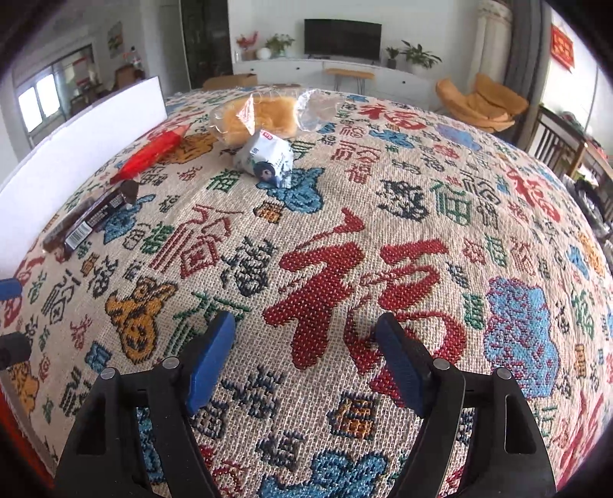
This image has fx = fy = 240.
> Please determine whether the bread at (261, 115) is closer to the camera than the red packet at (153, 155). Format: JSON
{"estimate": true}
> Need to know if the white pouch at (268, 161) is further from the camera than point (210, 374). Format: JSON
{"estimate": true}
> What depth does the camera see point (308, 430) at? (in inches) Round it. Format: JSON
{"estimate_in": 3}
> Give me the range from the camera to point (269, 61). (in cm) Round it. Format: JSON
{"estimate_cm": 209}
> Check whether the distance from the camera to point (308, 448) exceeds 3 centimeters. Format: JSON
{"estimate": true}
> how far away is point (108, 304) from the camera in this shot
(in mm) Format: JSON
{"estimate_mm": 122}
